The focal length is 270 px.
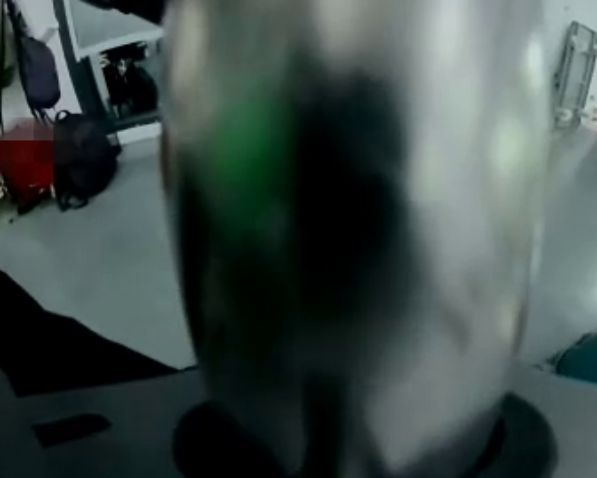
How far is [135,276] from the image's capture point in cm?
100.4

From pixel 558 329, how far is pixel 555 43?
271.2cm

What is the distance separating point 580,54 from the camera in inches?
52.38

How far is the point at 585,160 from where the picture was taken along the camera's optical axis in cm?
138.4

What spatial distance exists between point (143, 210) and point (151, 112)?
101.6 centimetres

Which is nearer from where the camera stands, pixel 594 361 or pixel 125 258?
pixel 594 361

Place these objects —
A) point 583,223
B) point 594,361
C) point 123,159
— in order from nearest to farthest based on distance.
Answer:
point 594,361 → point 583,223 → point 123,159

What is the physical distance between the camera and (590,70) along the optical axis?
141.8 cm

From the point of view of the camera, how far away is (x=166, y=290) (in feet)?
3.13

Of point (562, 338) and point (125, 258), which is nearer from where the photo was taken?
point (562, 338)

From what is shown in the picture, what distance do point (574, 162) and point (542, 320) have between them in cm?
175.1

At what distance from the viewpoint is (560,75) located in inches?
61.37

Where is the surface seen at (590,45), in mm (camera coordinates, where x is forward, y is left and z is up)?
(1242, -2834, 1952)

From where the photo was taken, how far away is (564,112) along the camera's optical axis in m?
1.67

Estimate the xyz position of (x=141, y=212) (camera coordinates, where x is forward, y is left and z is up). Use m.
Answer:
(1.250, 0.755, 0.113)

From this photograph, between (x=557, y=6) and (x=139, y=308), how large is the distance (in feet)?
11.58

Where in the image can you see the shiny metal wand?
[358,151]

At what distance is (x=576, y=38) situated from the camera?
4.013 feet
